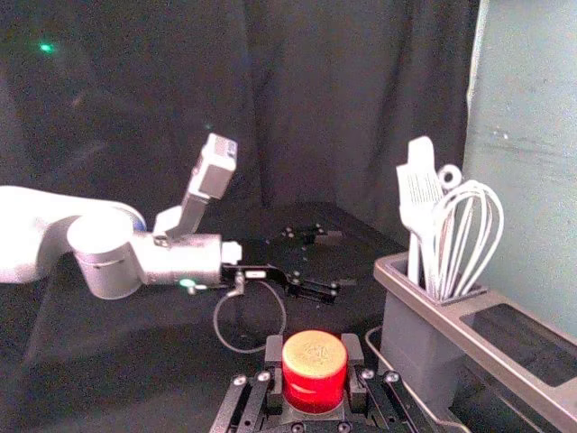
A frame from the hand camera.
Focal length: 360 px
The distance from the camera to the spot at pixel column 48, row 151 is 690 millimeters.
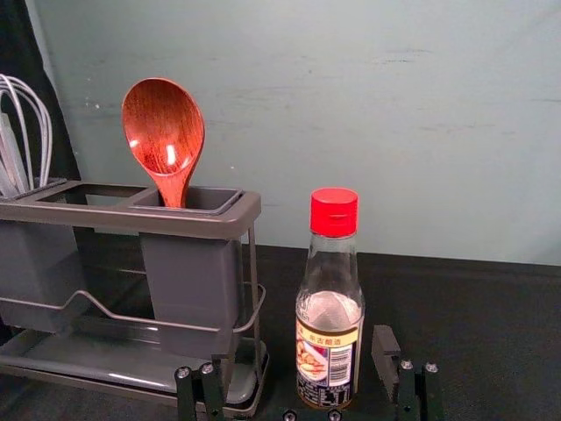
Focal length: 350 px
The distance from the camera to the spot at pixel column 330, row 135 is 747 millimeters.
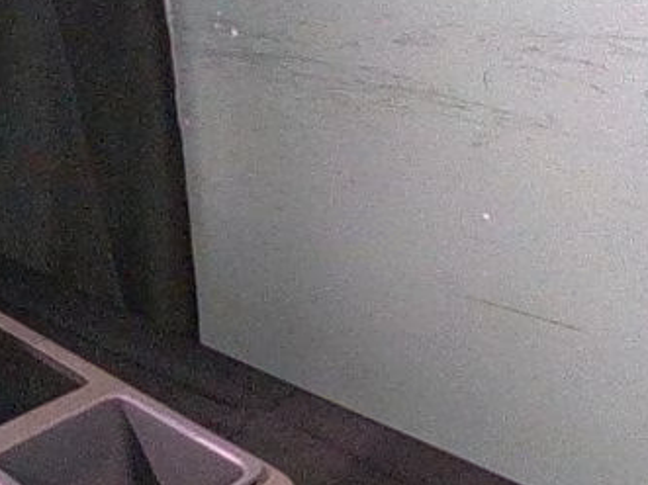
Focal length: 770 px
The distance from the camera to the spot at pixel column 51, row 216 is 962 millimeters.
